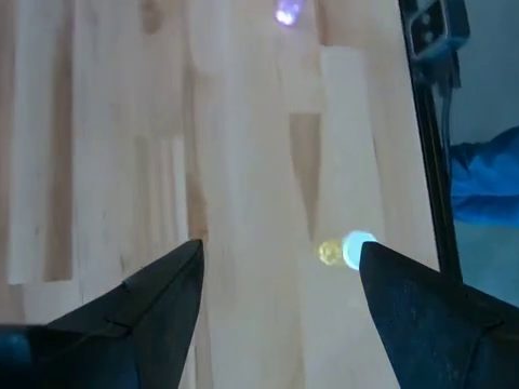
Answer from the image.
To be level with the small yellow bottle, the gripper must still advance 0.126 meters.
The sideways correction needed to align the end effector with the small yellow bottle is 0.052 meters to the right.
